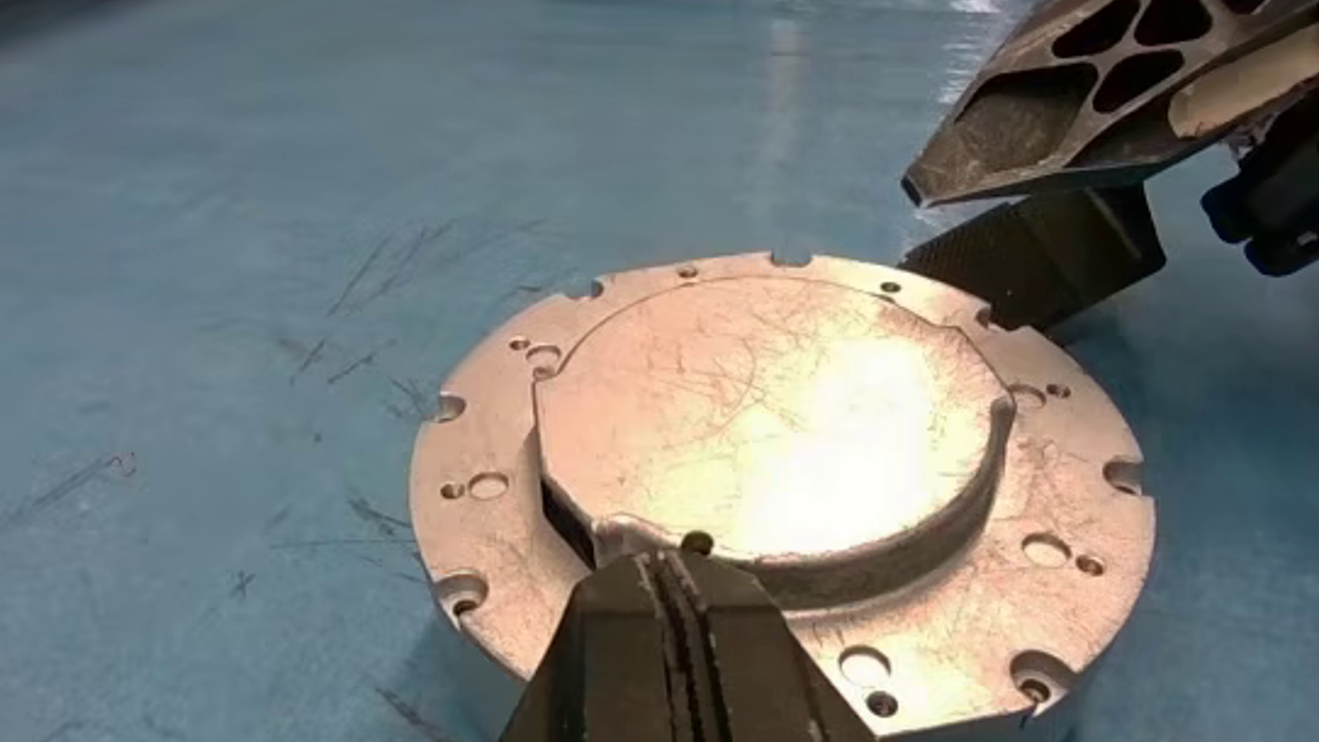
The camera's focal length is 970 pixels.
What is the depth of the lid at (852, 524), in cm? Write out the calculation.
Physical size ≈ 9.2 cm
Edge pixels: (449, 378), (1124, 623)
Size in pixels = √((1124 − 449)² + (623 − 378)²) = 718 px
Depth = focal length × physical size / size in pixels = 970 × 9.2 / 718 = 12.4 cm
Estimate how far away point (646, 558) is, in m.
0.104
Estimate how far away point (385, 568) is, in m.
0.160
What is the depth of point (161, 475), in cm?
18.3
